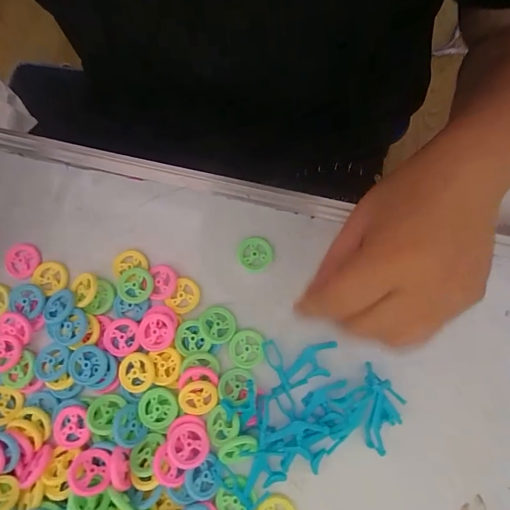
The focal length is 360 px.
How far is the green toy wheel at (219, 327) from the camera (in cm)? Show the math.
Opposite edges: (217, 305), (217, 344)
Physical size ≈ 3.1 cm
Size in pixels = 344 - 305 = 39 px
Depth = focal length * physical size / size in pixels = 360 * 3.1 / 39 = 28.6 cm
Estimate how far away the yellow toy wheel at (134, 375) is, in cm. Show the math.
Opposite edges: (136, 352), (136, 393)
Physical size ≈ 3.2 cm
Size in pixels = 393 - 352 = 41 px
Depth = focal length * physical size / size in pixels = 360 * 3.2 / 41 = 28.1 cm
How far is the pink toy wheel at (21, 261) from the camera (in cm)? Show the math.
Opposite edges: (4, 261), (41, 261)
Physical size ≈ 3.2 cm
Size in pixels = 41 - 4 = 37 px
Depth = focal length * physical size / size in pixels = 360 * 3.2 / 37 = 31.1 cm
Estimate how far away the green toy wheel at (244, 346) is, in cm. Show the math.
Opposite edges: (246, 329), (246, 368)
Physical size ≈ 3.1 cm
Size in pixels = 368 - 329 = 39 px
Depth = focal length * physical size / size in pixels = 360 * 3.1 / 39 = 28.6 cm
